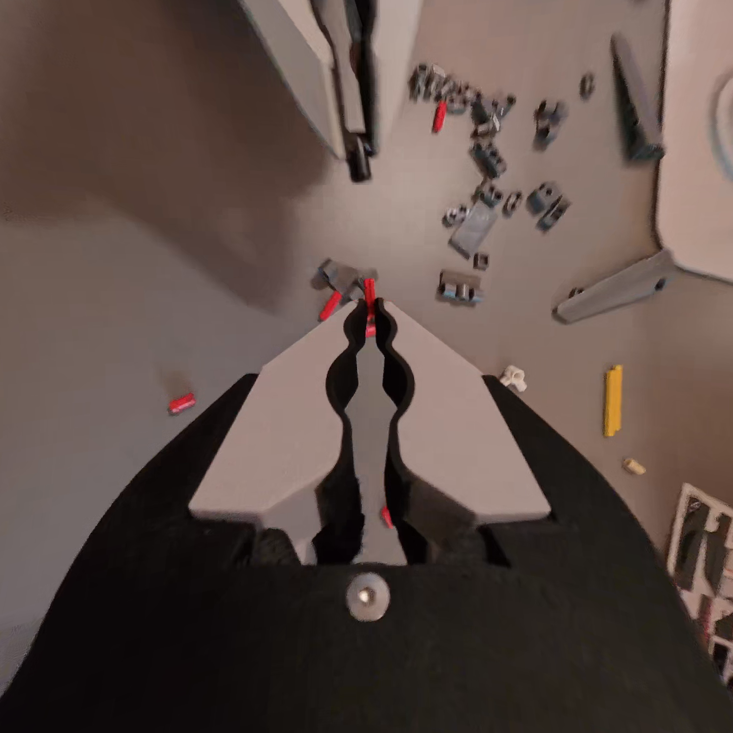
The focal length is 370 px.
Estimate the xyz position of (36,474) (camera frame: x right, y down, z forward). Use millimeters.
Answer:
(-134, 42, 159)

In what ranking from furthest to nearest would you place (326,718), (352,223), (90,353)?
(352,223) > (90,353) > (326,718)

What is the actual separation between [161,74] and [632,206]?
0.28 m

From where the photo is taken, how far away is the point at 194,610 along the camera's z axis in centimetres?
5.1

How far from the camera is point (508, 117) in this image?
21.3cm

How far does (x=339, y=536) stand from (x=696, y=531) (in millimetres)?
238

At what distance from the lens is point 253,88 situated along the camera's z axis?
17.6 cm

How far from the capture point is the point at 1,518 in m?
0.16

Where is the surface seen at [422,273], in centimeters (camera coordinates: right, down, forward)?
(3.1, -5.3, 20.1)

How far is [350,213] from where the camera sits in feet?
0.62

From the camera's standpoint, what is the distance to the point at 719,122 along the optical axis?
24.4cm

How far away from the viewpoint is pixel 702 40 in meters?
0.25

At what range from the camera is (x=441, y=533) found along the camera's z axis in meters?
0.07

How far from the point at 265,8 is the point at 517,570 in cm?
13.9

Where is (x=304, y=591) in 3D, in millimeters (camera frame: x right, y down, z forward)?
(-8, 29, 53)

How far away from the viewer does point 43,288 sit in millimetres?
157

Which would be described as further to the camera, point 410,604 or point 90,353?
point 90,353

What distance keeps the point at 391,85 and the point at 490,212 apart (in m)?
0.12

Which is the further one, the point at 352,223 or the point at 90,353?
the point at 352,223

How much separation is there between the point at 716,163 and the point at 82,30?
1.275 feet

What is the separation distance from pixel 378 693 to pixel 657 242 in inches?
11.96

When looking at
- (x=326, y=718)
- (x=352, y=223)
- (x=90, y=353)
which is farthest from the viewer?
(x=352, y=223)
